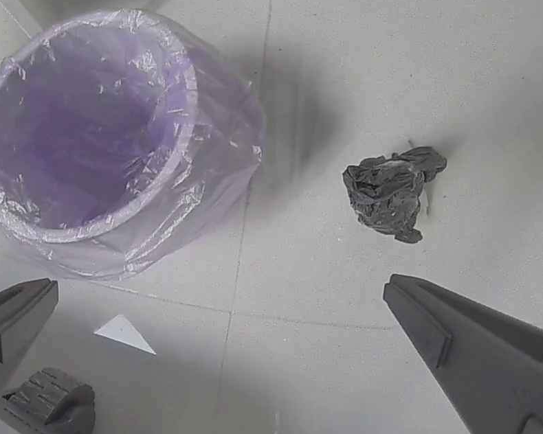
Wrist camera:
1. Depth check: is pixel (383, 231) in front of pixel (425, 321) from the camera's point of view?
no
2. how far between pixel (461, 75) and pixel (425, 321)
21.8 inches
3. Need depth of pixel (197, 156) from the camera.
10.2 inches
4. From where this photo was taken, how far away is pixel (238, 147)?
11.2 inches
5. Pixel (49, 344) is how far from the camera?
18.0 inches
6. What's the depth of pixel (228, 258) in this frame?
19.0 inches
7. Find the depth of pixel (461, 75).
20.1 inches
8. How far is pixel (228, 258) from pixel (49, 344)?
11.3 inches
